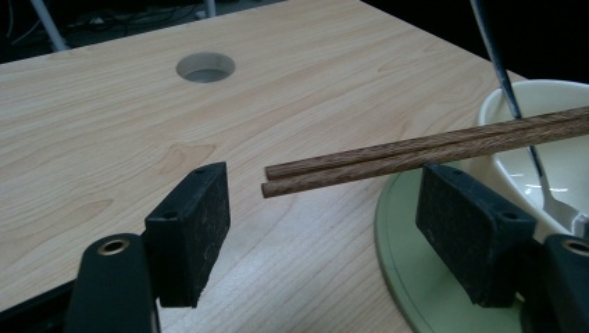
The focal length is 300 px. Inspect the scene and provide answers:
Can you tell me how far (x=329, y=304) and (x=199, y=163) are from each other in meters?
0.112

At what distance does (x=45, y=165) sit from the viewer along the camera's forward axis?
177 mm

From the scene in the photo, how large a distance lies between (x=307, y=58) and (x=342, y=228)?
18.1 centimetres

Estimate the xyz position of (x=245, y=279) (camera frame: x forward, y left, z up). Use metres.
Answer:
(0.143, 0.024, -0.054)

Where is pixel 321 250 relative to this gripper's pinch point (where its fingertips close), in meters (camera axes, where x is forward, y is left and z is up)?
(0.043, -0.004, -0.036)

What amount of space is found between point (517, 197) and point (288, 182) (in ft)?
0.218

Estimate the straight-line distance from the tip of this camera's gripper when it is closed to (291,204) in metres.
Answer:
0.064

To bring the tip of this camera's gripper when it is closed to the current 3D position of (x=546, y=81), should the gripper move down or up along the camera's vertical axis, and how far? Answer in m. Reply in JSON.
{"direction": "up", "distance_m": 0.051}

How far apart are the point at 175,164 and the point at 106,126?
0.204 ft

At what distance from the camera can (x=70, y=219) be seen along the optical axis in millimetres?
156

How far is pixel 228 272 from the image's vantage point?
145 mm

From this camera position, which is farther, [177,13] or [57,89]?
[177,13]

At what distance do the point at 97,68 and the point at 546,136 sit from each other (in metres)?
0.295

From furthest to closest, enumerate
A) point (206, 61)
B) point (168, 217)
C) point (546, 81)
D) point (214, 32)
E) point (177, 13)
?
point (177, 13)
point (214, 32)
point (206, 61)
point (546, 81)
point (168, 217)

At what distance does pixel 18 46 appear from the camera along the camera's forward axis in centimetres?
135.4

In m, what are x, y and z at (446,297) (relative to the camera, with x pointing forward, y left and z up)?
(0.141, -0.071, -0.062)

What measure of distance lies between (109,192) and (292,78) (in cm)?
16.5

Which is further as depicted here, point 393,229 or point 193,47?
point 193,47

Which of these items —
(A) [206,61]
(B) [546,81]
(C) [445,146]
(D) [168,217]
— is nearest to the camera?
(D) [168,217]

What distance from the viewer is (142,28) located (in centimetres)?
167.4

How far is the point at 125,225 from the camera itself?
0.514ft

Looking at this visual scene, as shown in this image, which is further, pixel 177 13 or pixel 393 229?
pixel 177 13

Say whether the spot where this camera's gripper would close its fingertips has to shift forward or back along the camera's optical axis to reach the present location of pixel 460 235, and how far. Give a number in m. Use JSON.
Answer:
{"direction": "back", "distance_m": 0.037}

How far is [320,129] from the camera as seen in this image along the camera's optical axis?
0.220m

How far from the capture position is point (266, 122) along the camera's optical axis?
0.219m

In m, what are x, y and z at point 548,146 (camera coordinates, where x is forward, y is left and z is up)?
(0.171, -0.145, 0.012)

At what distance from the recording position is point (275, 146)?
20.5cm
